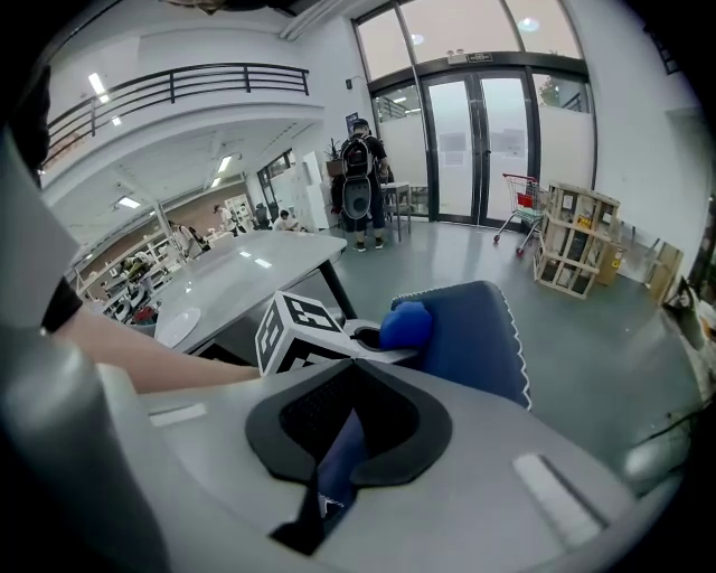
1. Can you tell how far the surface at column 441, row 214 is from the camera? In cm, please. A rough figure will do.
281 centimetres
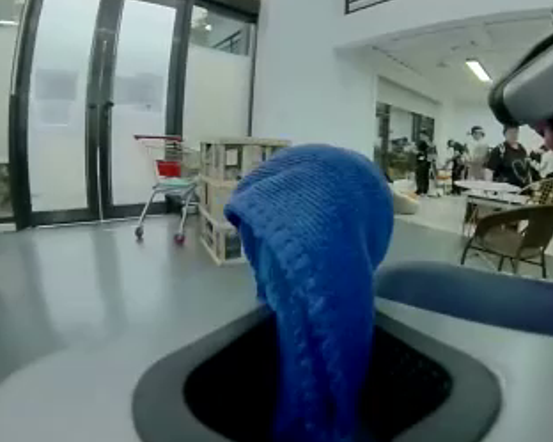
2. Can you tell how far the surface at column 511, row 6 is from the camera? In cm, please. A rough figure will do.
150 centimetres
